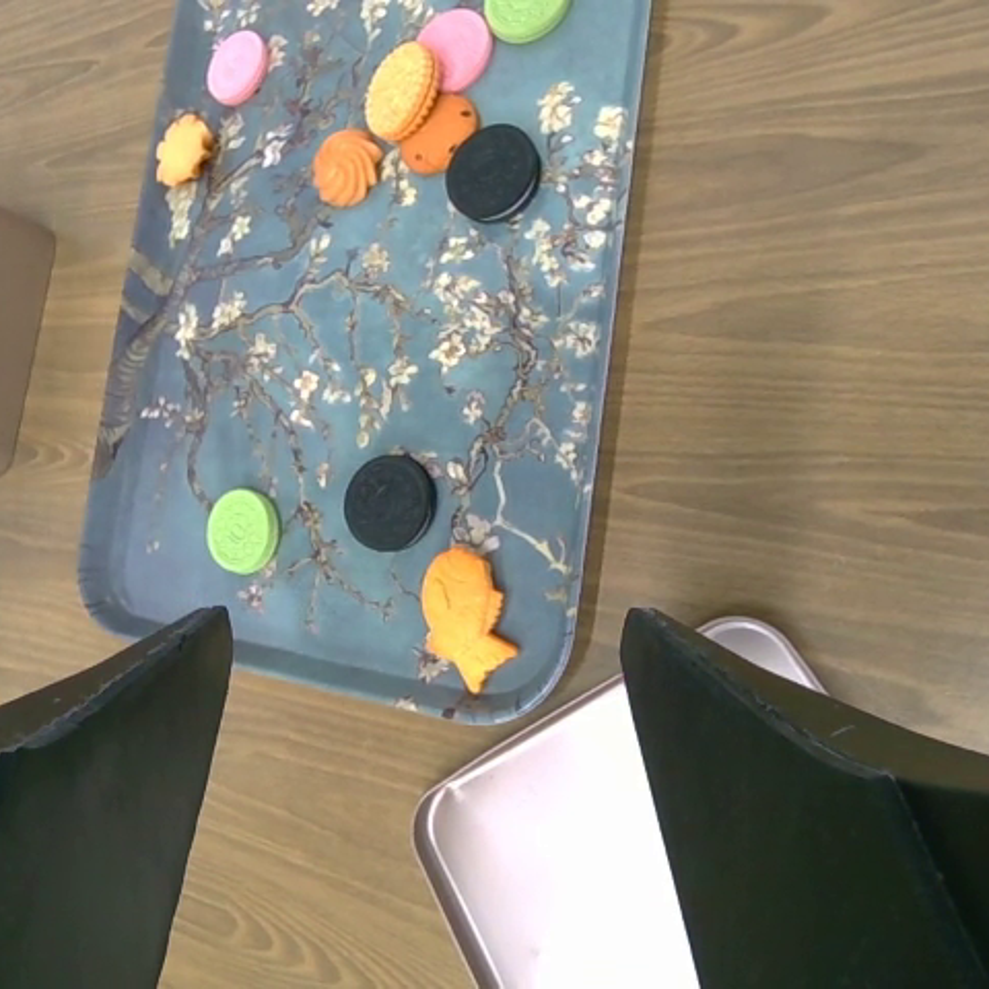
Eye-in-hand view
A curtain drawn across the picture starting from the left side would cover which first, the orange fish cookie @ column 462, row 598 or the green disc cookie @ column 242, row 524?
The green disc cookie.
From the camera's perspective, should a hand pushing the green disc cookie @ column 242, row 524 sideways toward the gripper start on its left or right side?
Left.
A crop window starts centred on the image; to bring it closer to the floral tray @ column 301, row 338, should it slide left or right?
Left.
